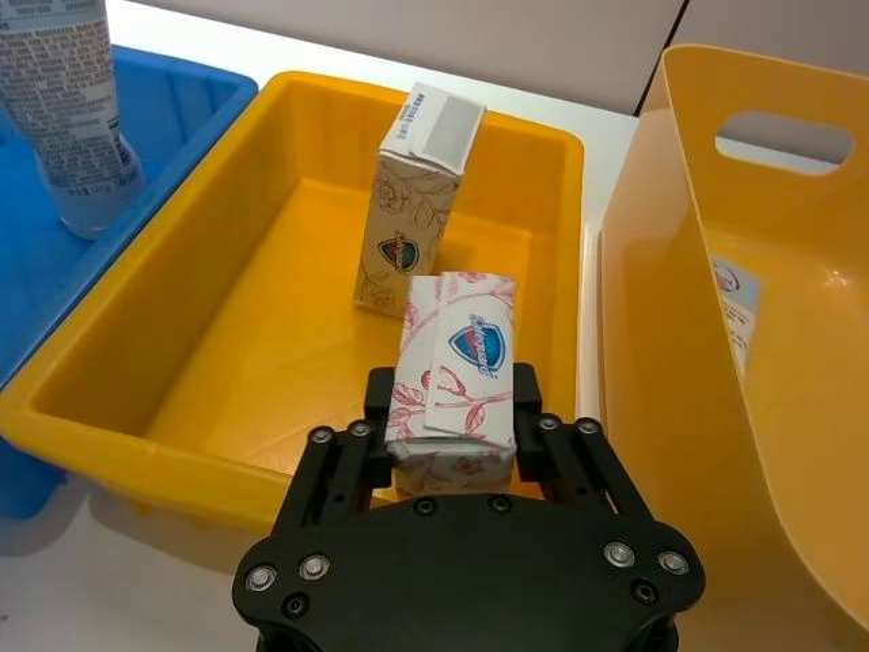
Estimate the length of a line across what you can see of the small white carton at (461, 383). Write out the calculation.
True span ~ 3.4 cm
Endpoints: (393, 384), (512, 383)
Span in the image = sqrt((512 - 393)**2 + (384 - 383)**2) = 119 px
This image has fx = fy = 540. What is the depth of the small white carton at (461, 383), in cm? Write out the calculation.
Distance = focal length * true span / span in the image = 540 * 3.4 / 119 = 15.4 cm
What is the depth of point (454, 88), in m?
0.429
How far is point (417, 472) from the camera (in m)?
0.150
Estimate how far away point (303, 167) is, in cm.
32.4
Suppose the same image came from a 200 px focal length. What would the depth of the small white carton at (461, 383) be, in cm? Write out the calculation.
Distance = focal length * true span / span in the image = 200 * 3.4 / 119 = 5.7 cm
